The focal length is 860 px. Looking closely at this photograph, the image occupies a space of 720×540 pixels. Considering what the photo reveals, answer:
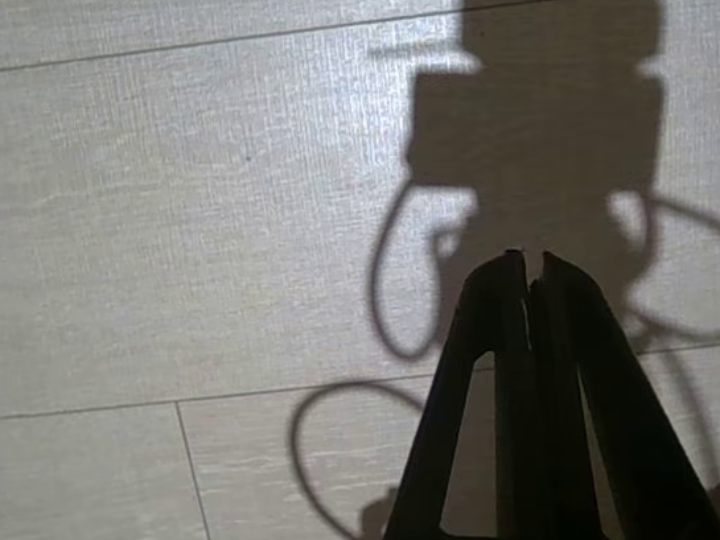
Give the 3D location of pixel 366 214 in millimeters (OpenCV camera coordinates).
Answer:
(5, -30, 476)

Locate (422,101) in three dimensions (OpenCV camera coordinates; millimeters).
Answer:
(34, -89, 457)

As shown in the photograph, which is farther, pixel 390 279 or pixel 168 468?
pixel 168 468

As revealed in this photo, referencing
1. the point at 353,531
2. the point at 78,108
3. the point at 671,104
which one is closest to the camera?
the point at 671,104

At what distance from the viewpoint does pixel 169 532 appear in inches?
21.45

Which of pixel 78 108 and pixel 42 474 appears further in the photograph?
pixel 42 474

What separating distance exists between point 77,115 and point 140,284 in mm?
97

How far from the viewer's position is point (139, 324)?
0.510 metres

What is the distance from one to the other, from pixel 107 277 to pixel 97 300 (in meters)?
0.016

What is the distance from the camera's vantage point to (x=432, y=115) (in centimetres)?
45.8

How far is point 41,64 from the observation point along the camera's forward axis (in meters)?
0.478

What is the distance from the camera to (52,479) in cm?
54.5

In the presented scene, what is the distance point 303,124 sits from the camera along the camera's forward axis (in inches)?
18.41

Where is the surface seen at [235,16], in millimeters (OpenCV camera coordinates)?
(-62, -130, 458)

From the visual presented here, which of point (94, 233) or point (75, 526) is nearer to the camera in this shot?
point (94, 233)

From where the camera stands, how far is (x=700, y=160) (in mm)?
446

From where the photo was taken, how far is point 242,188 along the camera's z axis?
48.1cm

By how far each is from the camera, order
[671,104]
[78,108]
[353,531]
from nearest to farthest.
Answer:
[671,104] < [78,108] < [353,531]

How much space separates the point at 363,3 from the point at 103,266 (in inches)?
8.09

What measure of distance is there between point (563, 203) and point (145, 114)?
228 mm

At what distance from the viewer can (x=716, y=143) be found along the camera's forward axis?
0.443 meters

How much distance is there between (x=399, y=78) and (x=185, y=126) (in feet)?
0.385
